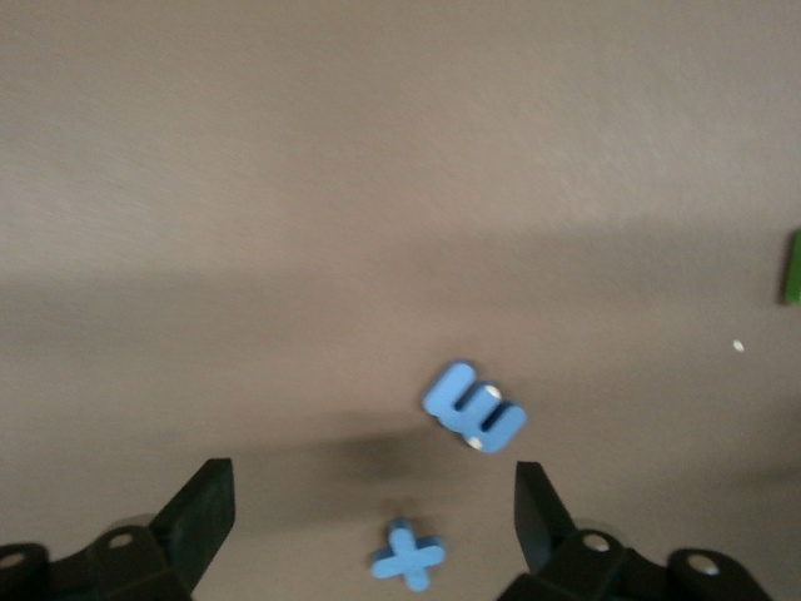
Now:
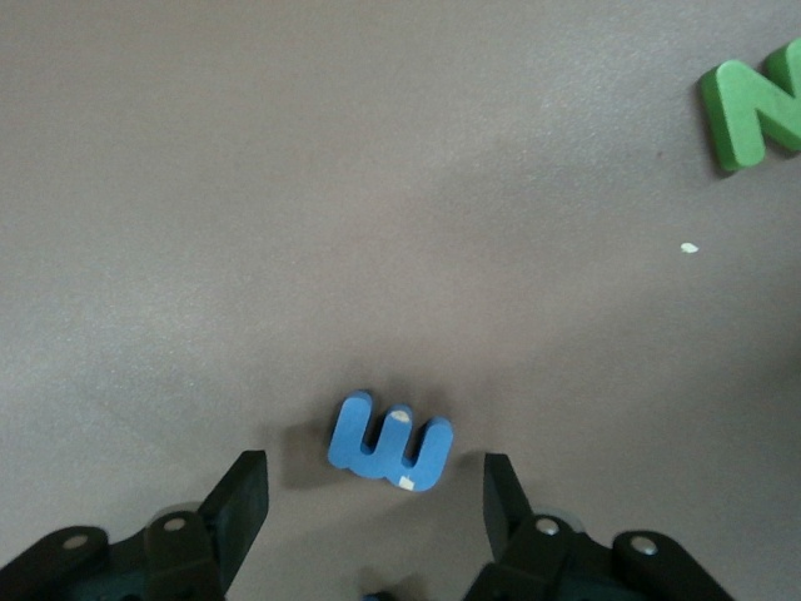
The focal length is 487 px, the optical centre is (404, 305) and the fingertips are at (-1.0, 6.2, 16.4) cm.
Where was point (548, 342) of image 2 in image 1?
[615, 376]
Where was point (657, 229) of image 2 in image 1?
[717, 326]
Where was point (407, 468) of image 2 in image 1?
[480, 432]
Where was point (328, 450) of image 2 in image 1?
[424, 397]
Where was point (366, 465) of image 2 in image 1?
[450, 418]
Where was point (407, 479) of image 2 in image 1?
[477, 440]
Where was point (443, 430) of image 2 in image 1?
[519, 412]
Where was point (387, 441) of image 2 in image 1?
[474, 406]
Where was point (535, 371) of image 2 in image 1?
[596, 394]
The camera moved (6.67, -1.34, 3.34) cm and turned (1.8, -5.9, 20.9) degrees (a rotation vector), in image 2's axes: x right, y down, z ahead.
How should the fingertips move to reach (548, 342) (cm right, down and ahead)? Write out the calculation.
In image 1: (615, 376)
Lens distortion: small
With the camera's turn undone = (615, 376) rotated by (-1.8, 5.9, -20.9) degrees = (692, 302)
Shift in x = 692 - 548 = 144 px
Pixels from centre = 692 - 404 = 288 px
Depth = (focal length * move right - pixels from centre * move ahead) / shift = (487 * 6.67 - 288 * 3.34) / 144 = (3248.29 - 961.92) / 144 = 2286.37 / 144 = 15.9 cm
Right of the camera = (x - centre x) * depth / focal length = (548 - 404) * 15.9 / 487 = 4.7 cm
Down from the camera = (y - centre y) * depth / focal length = (342 - 305) * 15.9 / 487 = 1.2 cm
From the fingertips = (right, down, depth) - fingertips = (4.7, 1.2, 15.9) - (-1.0, 6.2, 16.4) = (5.7, -5.0, -0.5) cm
Is that point where the fingertips would close? no
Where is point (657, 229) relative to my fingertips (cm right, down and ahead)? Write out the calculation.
In image 1: (717, 326)
Lens distortion: small
With the camera's turn undone = (717, 326) rotated by (-1.8, 5.9, -20.9) degrees = (780, 212)
Shift in x = 780 - 657 = 123 px
Pixels from centre = 780 - 404 = 376 px
Depth = (focal length * move right - pixels from centre * move ahead) / shift = (487 * 6.67 - 376 * 3.34) / 123 = (3248.29 - 1255.84) / 123 = 1992.45 / 123 = 16.2 cm
Right of the camera = (x - centre x) * depth / focal length = (657 - 404) * 16.2 / 487 = 8.4 cm
Down from the camera = (y - centre y) * depth / focal length = (229 - 305) * 16.2 / 487 = -2.5 cm
From the fingertips = (right, down, depth) - fingertips = (8.4, -2.5, 16.2) - (-1.0, 6.2, 16.4) = (9.4, -8.7, -0.2) cm
Is that point where the fingertips would close? no
